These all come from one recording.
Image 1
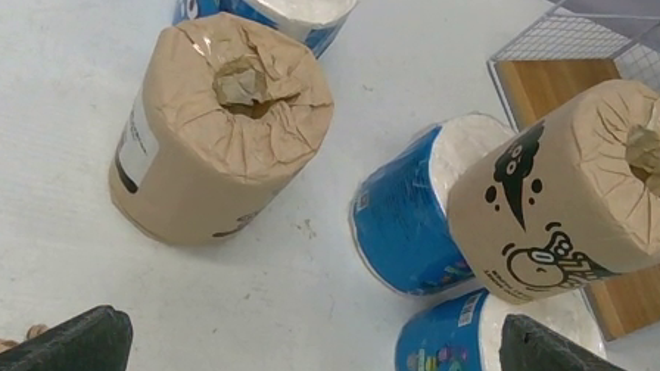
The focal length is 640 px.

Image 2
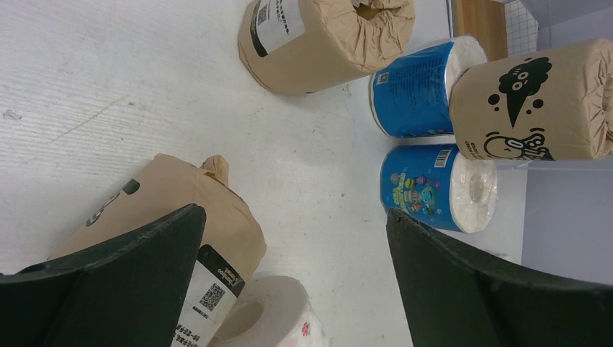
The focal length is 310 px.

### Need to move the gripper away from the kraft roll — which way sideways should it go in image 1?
Right.

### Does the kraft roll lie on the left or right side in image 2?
Right.

